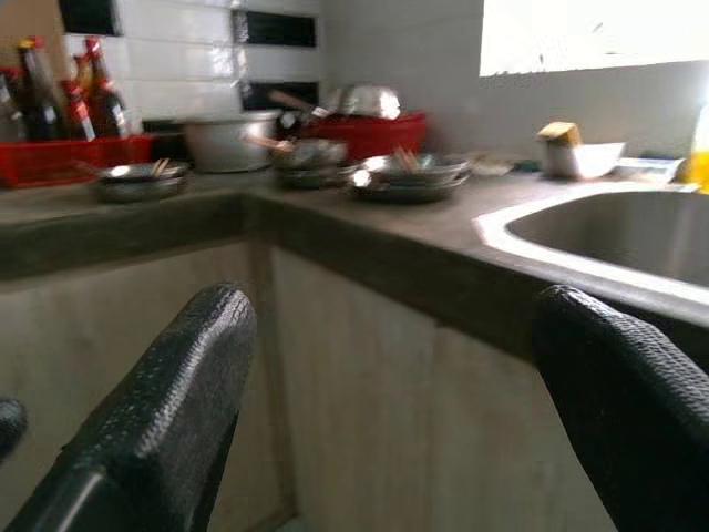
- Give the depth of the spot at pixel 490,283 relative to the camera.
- About 39 centimetres from the camera.
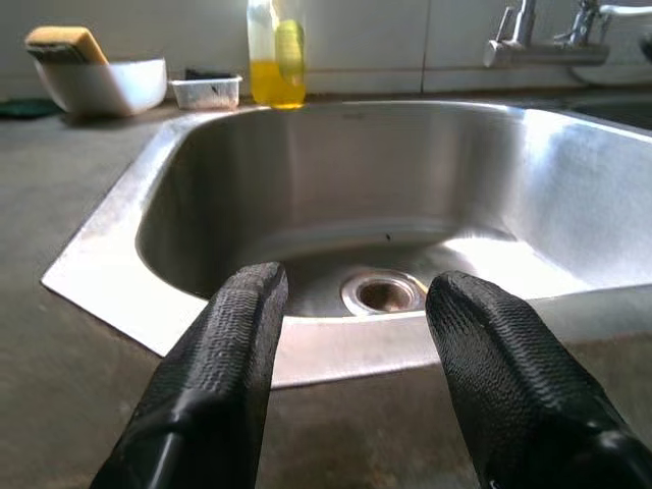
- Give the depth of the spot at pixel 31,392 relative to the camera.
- About 11 centimetres from the camera.
